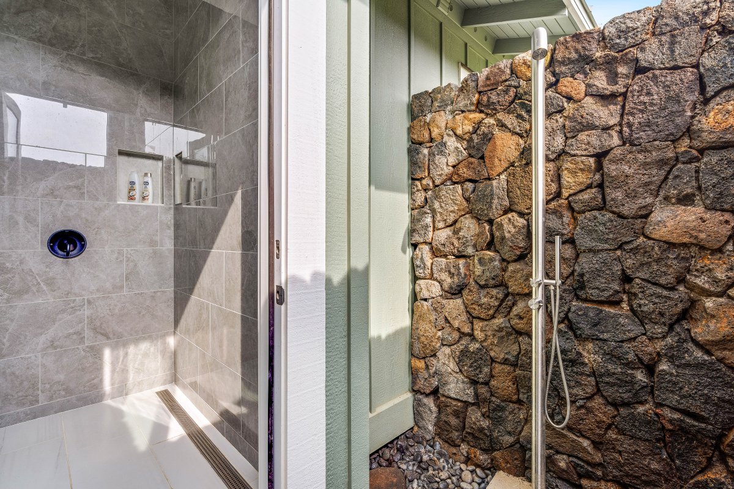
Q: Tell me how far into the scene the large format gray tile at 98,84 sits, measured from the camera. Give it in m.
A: 2.367
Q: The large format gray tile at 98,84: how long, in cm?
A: 69.0
